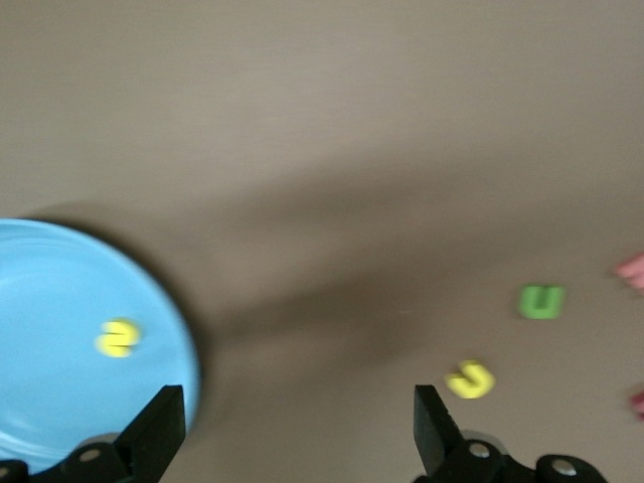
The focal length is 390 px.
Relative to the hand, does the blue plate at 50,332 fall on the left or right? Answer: left
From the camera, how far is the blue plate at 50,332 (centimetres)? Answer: 25.8
